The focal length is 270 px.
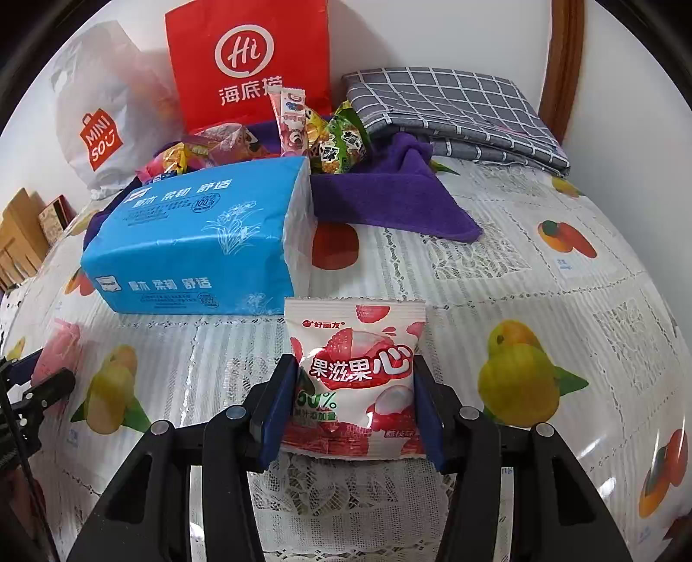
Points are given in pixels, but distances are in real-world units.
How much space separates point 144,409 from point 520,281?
24.7cm

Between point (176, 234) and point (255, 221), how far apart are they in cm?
4.2

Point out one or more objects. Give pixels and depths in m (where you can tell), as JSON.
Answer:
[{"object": "blue tissue pack", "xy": [199, 242], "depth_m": 0.104}, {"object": "folded grey checked cloth", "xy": [450, 108], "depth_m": 0.288}, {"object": "red Haidilao bag", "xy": [251, 61]}, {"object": "towel", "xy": [389, 199], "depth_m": 0.177}, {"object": "white Miniso bag", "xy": [100, 113]}]

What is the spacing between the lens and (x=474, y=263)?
167 mm

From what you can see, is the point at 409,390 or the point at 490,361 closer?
the point at 409,390

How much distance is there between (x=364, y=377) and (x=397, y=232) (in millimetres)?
120

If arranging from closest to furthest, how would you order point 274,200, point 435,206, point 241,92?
point 274,200
point 435,206
point 241,92

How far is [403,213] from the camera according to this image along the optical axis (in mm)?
182

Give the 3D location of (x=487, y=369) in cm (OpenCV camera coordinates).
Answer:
(6.9, 3.8, 11.9)

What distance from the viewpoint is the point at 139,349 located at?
126 millimetres

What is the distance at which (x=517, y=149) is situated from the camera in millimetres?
262

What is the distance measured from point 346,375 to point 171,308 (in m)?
0.12

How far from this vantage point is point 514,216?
207mm

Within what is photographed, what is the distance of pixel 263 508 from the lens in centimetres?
7.8

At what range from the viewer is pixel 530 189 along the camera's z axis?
0.25 m

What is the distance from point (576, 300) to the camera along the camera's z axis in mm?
144

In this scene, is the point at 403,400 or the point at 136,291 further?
the point at 136,291

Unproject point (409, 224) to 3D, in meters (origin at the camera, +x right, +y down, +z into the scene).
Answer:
(0.042, -0.051, 0.185)
